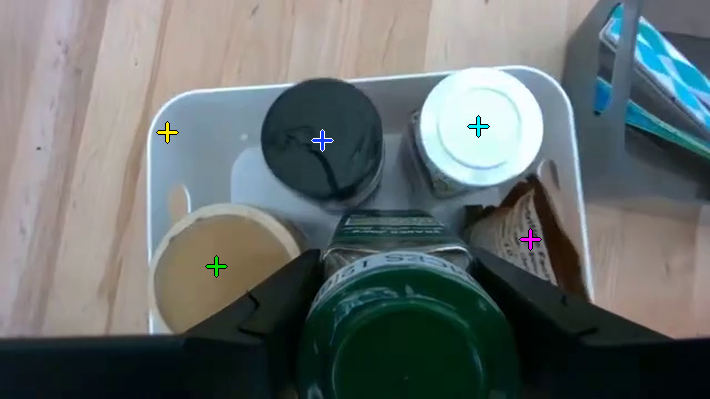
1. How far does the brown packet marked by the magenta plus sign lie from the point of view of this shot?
13.7 cm
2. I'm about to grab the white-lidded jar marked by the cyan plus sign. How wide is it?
4.5 cm
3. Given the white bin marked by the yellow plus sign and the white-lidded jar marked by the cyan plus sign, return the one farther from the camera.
the white bin
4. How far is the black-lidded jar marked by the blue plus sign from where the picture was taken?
12.7 cm
